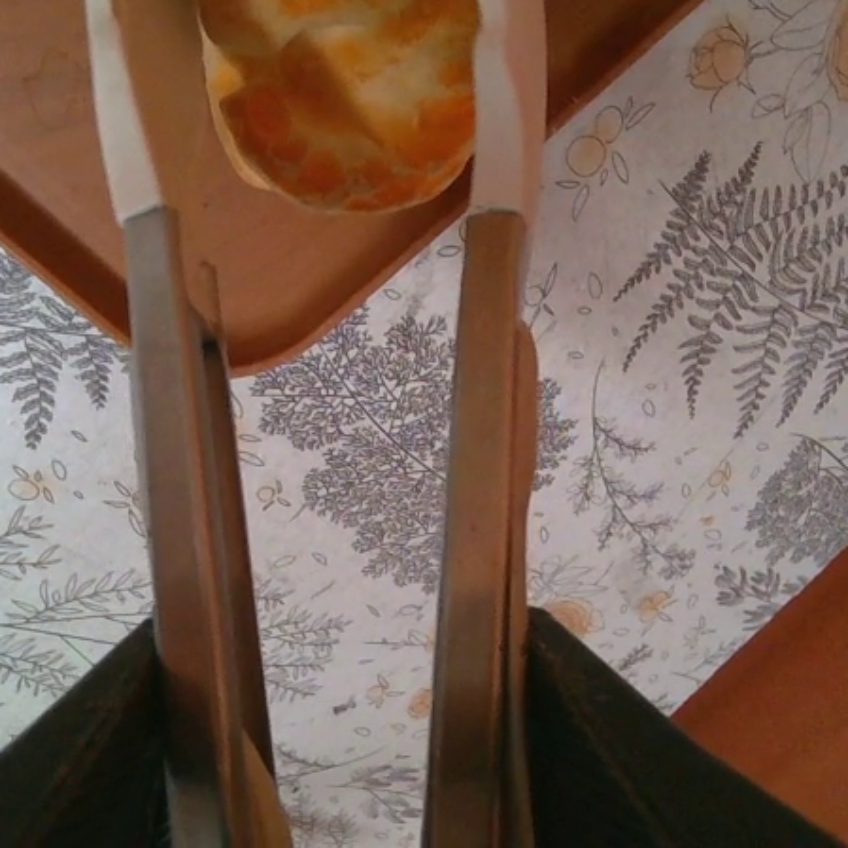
Operator: Would the toy roll located at [335, 74] remain out ahead of the end effector after it moves 20 cm forward? Return a boolean.
Robot: false
Operator: In which direction and by how much should the end effector translate sideways to align with the toy roll located at [335, 74], in centimetres?
Robot: left 0.1 cm
